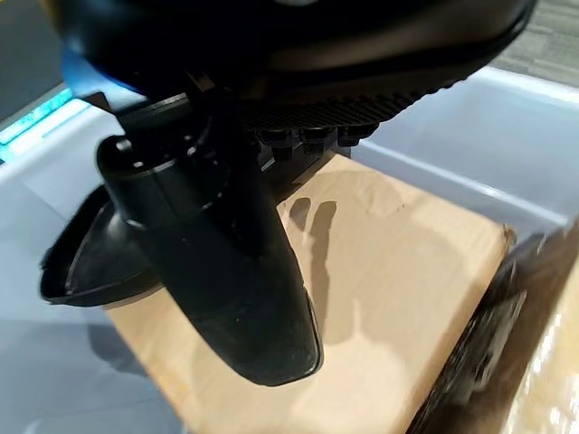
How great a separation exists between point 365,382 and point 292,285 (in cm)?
13.2

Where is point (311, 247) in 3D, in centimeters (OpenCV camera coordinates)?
(2.0, 1.9, 23.4)

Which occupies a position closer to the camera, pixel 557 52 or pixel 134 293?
pixel 134 293

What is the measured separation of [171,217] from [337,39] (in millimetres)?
45

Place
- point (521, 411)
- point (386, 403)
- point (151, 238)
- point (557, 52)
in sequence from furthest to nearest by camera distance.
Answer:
1. point (557, 52)
2. point (386, 403)
3. point (521, 411)
4. point (151, 238)

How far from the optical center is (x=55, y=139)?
0.774 ft

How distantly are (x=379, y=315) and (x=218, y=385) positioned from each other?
126 mm

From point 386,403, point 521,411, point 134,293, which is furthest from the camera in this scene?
point 134,293

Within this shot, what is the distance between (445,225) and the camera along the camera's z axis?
21.2cm

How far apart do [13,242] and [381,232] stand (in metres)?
0.330

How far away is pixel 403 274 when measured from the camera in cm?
20.3

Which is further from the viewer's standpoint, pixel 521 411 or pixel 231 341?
pixel 521 411

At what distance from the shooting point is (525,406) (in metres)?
0.116

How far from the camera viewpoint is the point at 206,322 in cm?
7.5

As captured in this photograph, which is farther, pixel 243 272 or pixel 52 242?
pixel 52 242

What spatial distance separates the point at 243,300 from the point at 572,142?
0.726 ft

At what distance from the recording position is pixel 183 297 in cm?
7.1

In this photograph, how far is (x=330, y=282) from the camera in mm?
213

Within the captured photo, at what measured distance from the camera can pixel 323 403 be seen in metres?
0.173

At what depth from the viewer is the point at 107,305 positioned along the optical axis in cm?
25.1

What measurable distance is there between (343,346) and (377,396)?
3.4 centimetres

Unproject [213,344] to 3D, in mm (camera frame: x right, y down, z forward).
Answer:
(-23, 36, 82)

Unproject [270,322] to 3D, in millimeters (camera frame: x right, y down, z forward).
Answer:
(-5, 29, 80)
